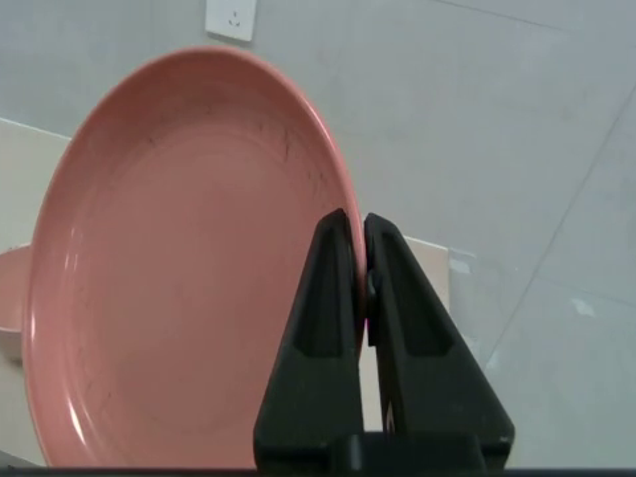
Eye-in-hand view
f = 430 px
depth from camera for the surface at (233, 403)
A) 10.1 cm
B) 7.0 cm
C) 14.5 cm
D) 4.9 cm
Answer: C) 14.5 cm
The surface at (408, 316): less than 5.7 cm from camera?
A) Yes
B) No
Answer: B) No
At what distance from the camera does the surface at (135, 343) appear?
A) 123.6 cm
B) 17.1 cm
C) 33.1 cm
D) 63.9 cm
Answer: B) 17.1 cm
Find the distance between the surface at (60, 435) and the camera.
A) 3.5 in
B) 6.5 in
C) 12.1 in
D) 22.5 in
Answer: B) 6.5 in
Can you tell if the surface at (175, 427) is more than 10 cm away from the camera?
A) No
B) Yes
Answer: B) Yes
